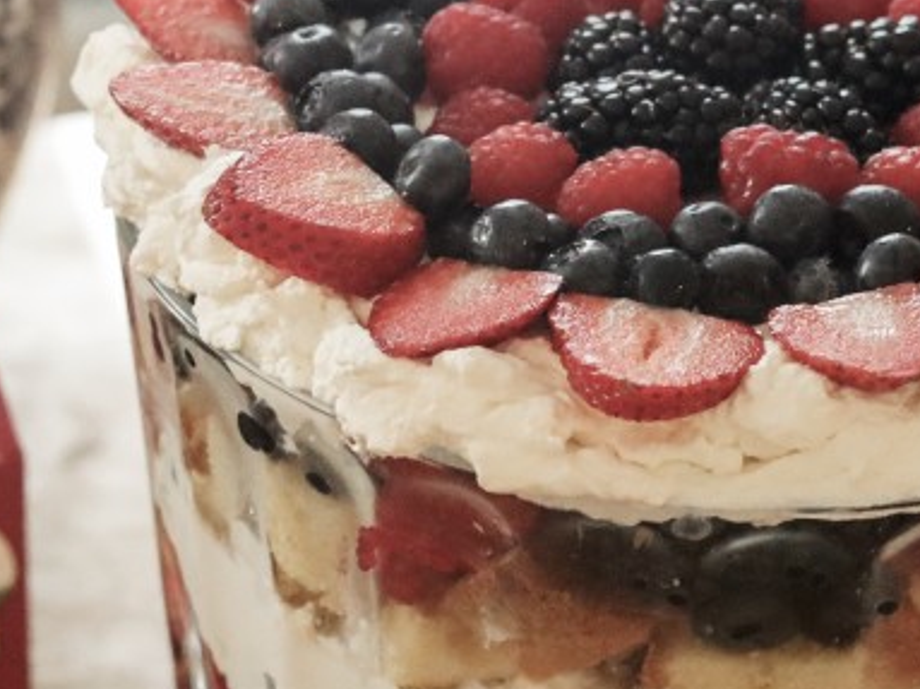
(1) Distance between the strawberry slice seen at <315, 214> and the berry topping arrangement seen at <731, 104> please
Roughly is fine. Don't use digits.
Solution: eight centimetres
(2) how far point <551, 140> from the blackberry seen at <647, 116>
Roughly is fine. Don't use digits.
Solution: two centimetres
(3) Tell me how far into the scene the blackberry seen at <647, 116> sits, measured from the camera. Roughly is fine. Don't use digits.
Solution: seventy-seven centimetres
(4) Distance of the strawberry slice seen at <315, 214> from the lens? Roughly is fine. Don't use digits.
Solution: seventy-five centimetres
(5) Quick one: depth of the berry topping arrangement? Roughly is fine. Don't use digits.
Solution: seventy-eight centimetres
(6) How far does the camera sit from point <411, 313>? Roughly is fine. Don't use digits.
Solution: seventy-four centimetres
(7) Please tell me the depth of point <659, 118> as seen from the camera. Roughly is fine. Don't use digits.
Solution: seventy-seven centimetres
